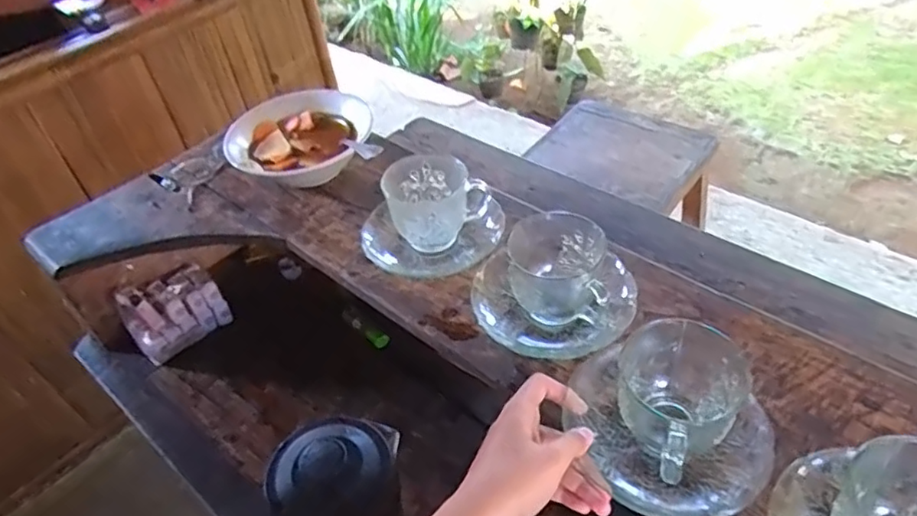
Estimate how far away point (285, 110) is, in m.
0.695
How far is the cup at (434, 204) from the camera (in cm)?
60.5
